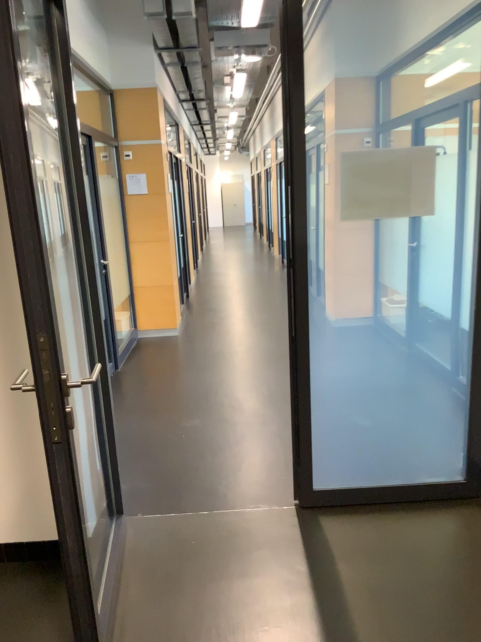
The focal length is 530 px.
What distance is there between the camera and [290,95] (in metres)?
2.21

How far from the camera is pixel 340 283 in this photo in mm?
2428

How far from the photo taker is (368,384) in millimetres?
2547

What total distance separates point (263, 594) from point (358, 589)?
0.38 m

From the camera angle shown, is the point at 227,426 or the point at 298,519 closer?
the point at 298,519

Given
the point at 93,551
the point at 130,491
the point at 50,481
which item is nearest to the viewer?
the point at 50,481

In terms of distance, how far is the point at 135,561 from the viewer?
2.32m

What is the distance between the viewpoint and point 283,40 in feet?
7.23

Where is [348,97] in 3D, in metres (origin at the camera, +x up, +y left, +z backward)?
(0.91, -0.46, -2.26)

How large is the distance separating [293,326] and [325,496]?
91 cm

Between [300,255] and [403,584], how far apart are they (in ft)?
4.57

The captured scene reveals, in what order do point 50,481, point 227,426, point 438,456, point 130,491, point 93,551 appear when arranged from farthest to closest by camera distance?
1. point 227,426
2. point 438,456
3. point 130,491
4. point 93,551
5. point 50,481

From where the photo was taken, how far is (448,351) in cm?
251

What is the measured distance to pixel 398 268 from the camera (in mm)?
2416

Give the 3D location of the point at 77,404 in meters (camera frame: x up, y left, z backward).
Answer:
(-0.40, 0.72, -2.36)

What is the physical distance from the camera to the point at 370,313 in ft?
8.09

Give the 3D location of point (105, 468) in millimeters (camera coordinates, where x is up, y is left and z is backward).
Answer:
(-734, 636, -2525)

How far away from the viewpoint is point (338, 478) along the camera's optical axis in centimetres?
276

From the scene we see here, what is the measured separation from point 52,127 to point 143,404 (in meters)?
2.44

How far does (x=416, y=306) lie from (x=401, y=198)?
50 cm

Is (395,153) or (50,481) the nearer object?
(50,481)

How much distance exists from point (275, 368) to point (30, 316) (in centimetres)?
343

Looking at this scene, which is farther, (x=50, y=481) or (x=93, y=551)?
(x=93, y=551)
